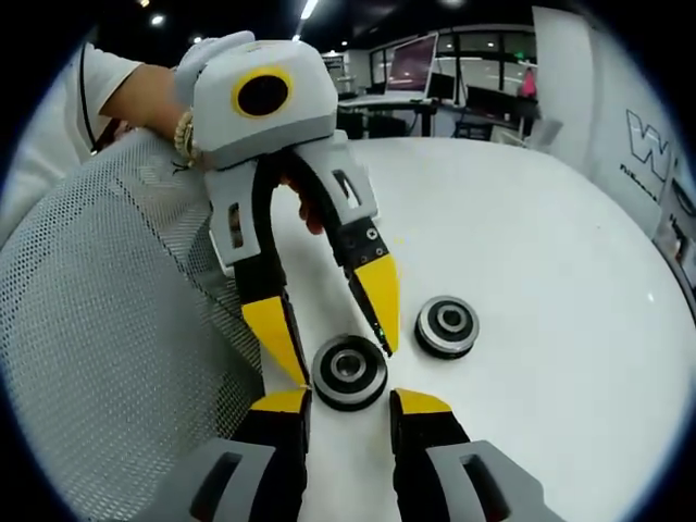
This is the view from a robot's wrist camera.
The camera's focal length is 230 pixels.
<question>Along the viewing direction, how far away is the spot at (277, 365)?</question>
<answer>13.9 centimeters</answer>
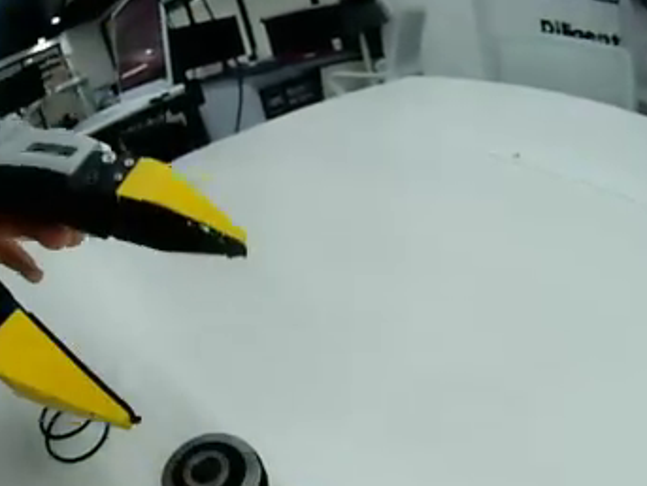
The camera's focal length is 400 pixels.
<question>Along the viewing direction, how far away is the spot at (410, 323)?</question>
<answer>22.6 centimeters</answer>
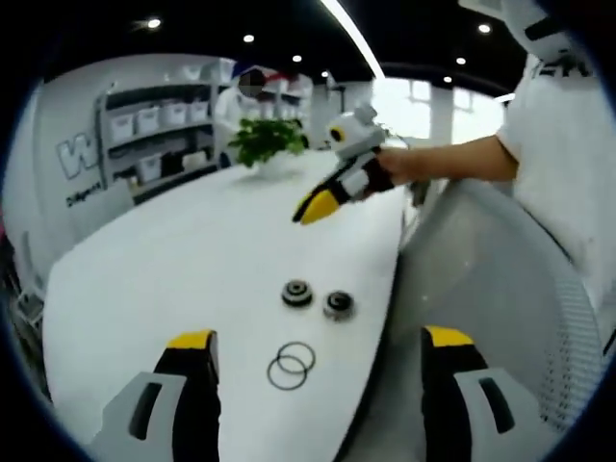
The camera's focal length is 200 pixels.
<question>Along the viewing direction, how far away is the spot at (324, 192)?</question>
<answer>24.5 centimeters</answer>
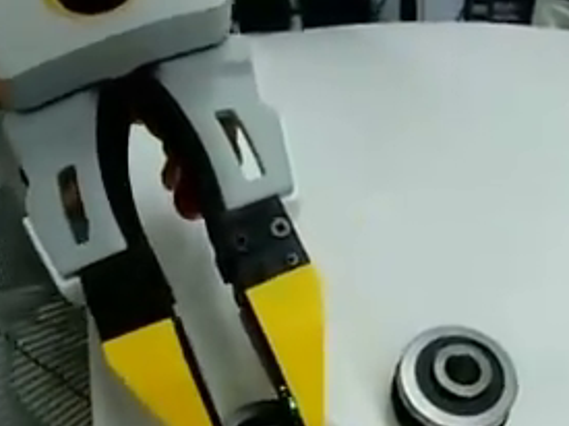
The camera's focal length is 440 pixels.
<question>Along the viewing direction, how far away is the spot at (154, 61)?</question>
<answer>12.9 centimeters</answer>
